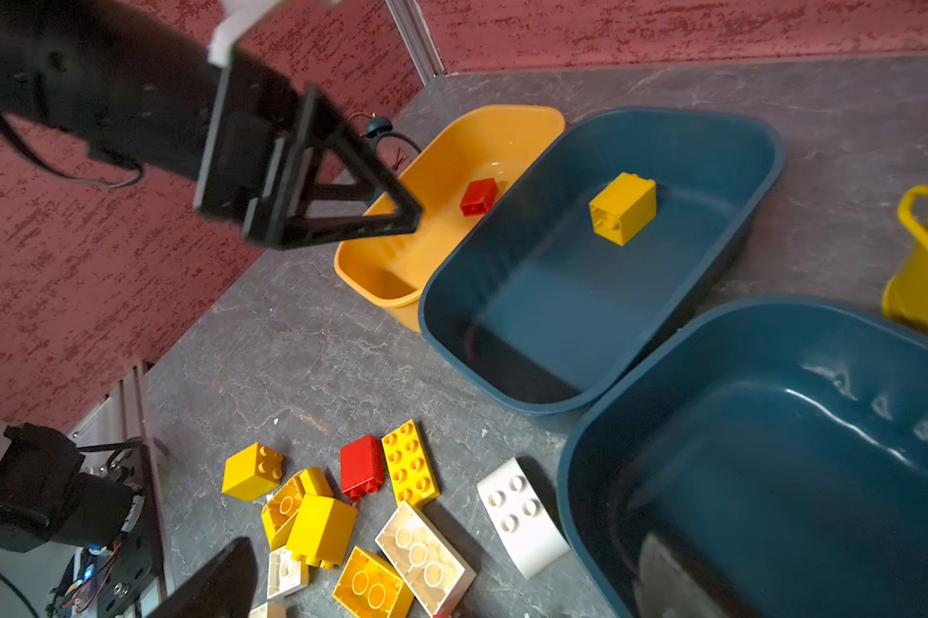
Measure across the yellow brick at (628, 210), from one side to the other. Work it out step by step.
Actual span ≈ 4.3 cm
Edges: (606, 187), (643, 227)
Span in pixels = sqrt((643 - 606)^2 + (227 - 187)^2) = 54 px
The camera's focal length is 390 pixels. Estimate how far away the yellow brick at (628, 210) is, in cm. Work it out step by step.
Distance = focal length * actual span / span in pixels = 390 * 4.3 / 54 = 31.1 cm
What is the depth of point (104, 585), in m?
0.394
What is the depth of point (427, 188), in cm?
46.2
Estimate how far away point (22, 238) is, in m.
0.530
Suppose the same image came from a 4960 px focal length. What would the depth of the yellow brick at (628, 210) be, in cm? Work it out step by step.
Distance = focal length * actual span / span in pixels = 4960 * 4.3 / 54 = 395.0 cm
